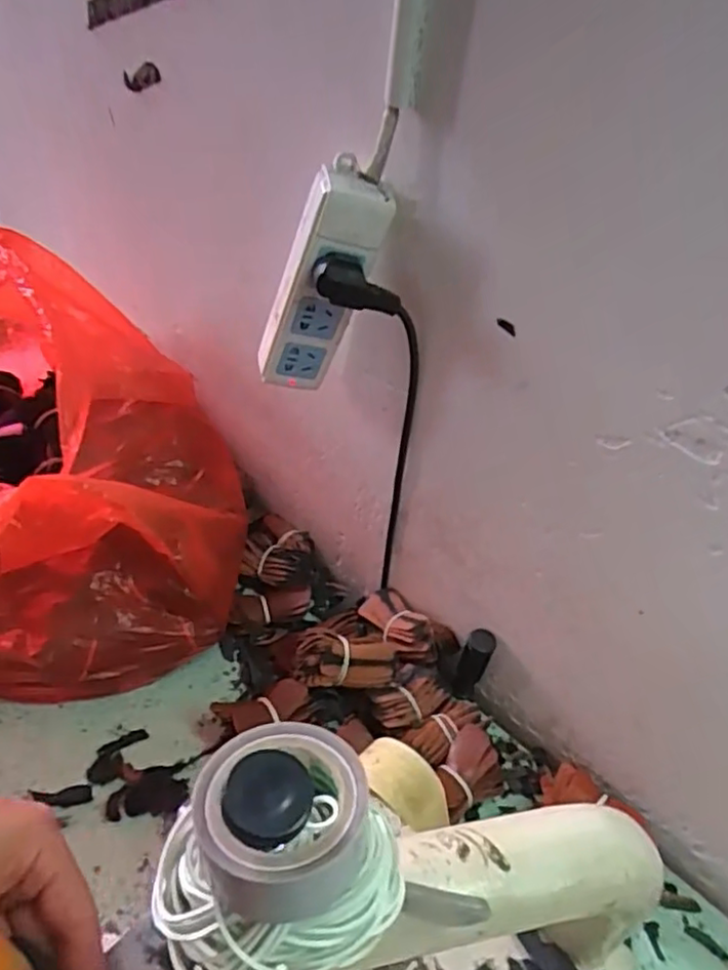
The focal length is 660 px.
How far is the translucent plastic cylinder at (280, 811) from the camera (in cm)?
18.9
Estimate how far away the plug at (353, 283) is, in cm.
45.8
